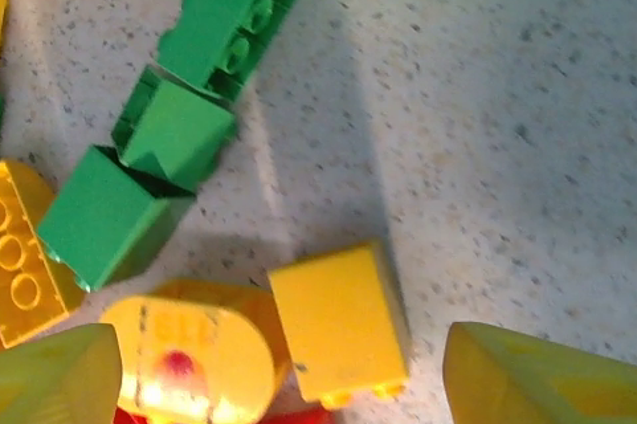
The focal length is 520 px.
Only counting the approach direction, the square yellow brick near (337, 321) is forward of the fingertip plane by 4.4 cm.
The arm's lateral step to align the jaws with the rounded yellow brick near (199, 358) is 2.4 cm to the left.
The lateral shift required before the jaws line up with the square yellow brick near (337, 321) is 1.7 cm to the right.
Measured in the wrist cam image, the rounded yellow brick near (199, 358)'s vertical distance from the end effector's aim line is 5.4 cm down.
